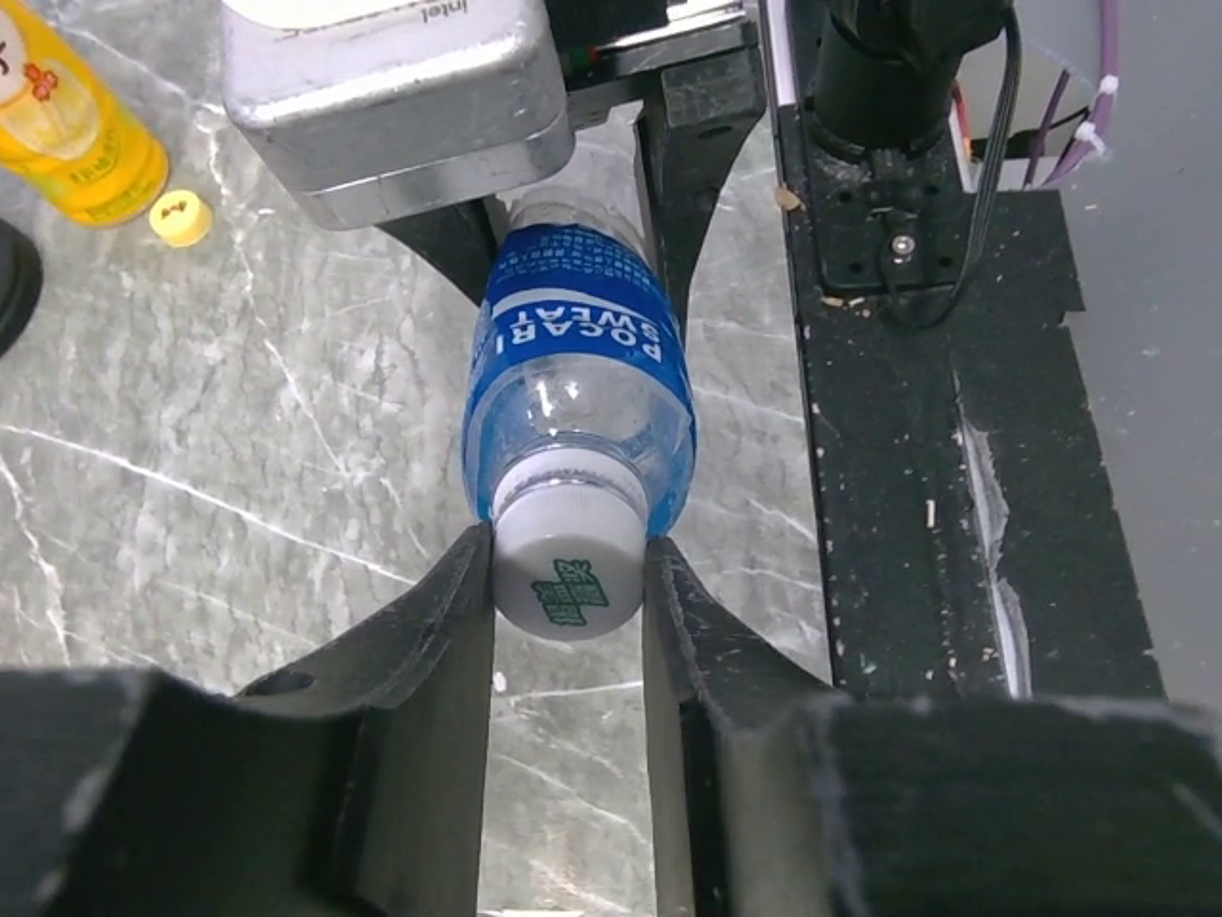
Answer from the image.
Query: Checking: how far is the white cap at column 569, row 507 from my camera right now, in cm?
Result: 13.3 cm
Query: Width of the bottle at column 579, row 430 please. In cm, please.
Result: 4.8 cm
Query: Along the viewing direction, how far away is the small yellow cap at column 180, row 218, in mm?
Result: 406 mm
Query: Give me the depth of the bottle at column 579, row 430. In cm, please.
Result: 14.5 cm
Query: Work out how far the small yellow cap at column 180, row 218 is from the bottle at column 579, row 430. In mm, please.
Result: 370 mm
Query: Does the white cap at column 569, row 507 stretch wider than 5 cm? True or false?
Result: false
